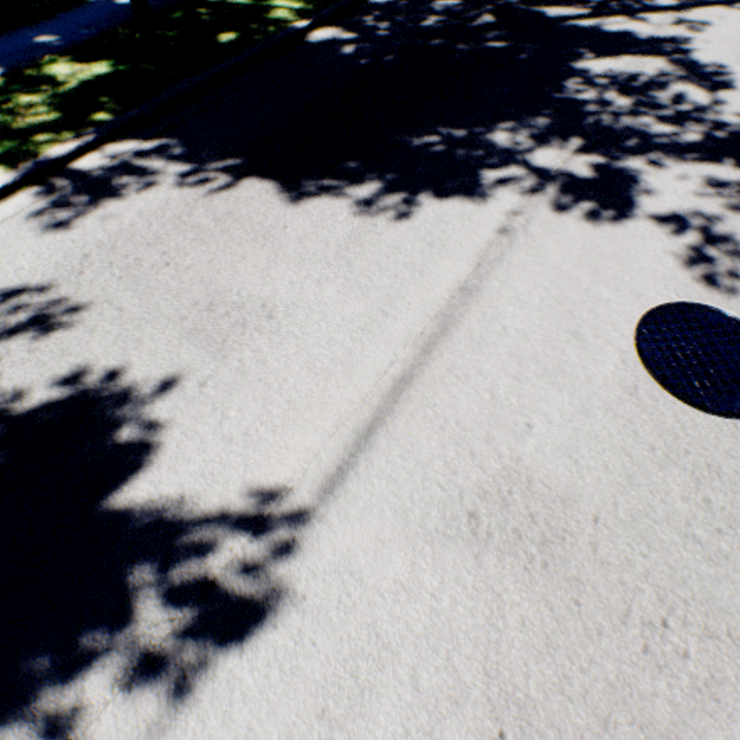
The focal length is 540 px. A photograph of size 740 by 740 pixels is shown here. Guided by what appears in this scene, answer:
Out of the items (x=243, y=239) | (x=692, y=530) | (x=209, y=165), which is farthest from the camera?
(x=209, y=165)

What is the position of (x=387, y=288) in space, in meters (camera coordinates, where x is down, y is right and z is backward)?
(-0.73, 0.15, -4.71)

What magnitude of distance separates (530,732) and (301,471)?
1.90 m

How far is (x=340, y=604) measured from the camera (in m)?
3.31

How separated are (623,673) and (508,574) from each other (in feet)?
2.42

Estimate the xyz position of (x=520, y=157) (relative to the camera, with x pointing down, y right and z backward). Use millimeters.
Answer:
(-2395, 1684, -5862)

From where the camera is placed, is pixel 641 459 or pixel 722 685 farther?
pixel 641 459

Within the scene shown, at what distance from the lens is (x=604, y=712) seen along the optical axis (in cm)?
307

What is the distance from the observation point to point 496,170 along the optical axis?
18.7ft

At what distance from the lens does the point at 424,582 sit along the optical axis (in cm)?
339

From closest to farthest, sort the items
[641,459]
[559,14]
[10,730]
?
[10,730]
[641,459]
[559,14]

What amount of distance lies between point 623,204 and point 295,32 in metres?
5.26

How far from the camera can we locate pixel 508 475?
3786 mm

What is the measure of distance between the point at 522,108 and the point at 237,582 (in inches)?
240

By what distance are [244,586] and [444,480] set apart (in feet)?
4.69

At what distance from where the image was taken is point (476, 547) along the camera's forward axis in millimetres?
3514

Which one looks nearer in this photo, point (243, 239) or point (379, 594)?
point (379, 594)

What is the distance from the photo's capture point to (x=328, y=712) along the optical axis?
9.92ft

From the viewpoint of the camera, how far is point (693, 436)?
3980 millimetres

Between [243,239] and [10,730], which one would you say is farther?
[243,239]

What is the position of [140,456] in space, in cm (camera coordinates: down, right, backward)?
(59, -160, -377)

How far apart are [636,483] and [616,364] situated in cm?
98

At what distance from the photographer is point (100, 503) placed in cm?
358
